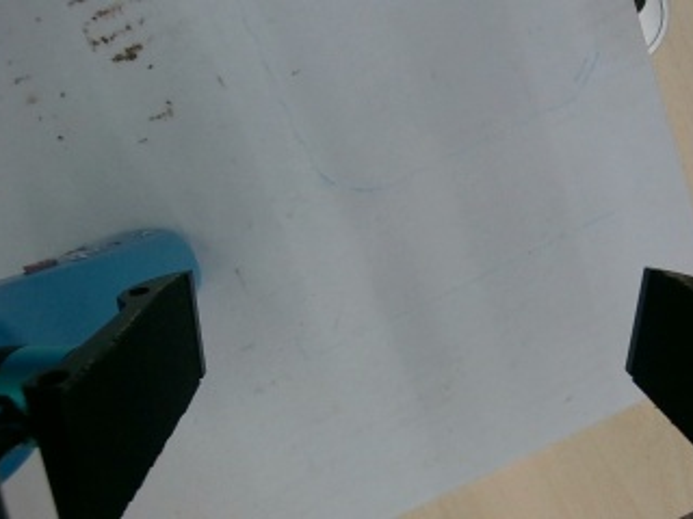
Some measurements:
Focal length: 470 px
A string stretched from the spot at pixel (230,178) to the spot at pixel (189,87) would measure 2.0 inches.
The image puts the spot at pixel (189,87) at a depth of 9.8 inches.
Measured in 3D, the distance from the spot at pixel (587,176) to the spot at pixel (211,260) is 8.7 inches.
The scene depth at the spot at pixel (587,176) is 10.6 inches.
